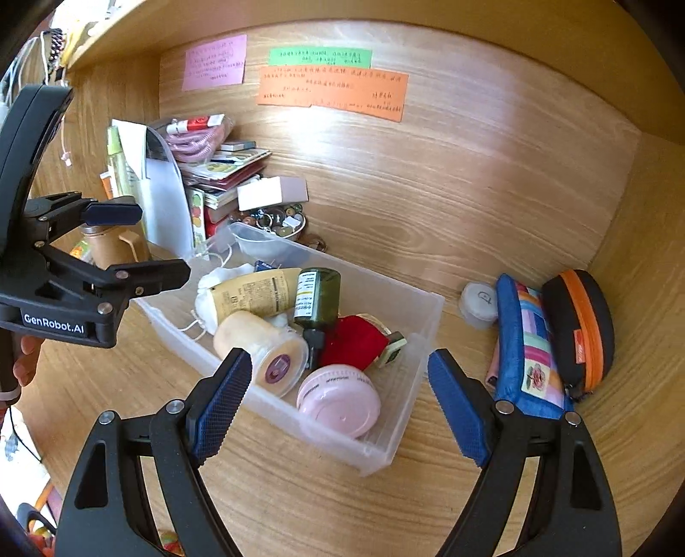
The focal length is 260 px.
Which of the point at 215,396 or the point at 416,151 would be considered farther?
the point at 416,151

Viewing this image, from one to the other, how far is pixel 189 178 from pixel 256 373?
10.42 inches

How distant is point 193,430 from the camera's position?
0.060m

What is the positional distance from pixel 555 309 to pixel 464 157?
0.683ft

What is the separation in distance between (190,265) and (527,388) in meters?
0.363

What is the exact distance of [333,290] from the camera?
24.4 cm

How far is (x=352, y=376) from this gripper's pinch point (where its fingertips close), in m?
0.058

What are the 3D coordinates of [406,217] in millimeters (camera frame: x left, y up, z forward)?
(-91, 90, 338)

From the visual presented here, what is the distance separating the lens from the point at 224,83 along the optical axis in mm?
295

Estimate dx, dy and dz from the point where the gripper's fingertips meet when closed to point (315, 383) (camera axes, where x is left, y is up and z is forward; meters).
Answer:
(0.017, -0.032, 0.046)

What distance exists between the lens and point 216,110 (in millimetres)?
330

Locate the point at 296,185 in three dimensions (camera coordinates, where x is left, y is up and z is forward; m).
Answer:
(0.057, 0.134, 0.338)

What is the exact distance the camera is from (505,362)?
0.714ft

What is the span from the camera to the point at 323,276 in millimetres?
241

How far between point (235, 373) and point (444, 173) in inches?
12.11

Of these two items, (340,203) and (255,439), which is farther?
(340,203)

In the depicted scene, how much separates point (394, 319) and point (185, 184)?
1.029 feet

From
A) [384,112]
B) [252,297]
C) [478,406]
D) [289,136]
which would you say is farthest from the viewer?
[289,136]

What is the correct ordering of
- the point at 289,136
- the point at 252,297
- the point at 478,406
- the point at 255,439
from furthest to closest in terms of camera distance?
1. the point at 289,136
2. the point at 252,297
3. the point at 255,439
4. the point at 478,406

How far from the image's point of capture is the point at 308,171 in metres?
0.350

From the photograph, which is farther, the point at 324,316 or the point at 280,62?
the point at 280,62

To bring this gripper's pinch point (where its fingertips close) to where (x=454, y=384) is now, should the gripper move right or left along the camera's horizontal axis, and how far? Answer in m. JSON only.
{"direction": "right", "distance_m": 0.040}

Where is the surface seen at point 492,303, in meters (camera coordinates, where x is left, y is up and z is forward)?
(-0.209, -0.025, 0.314)

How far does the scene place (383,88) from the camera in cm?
24.7

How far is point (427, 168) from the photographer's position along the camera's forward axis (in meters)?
0.290

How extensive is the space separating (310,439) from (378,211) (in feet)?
0.942

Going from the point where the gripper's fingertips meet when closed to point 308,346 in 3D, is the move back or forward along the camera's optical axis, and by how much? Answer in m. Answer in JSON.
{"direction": "forward", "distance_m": 0.098}
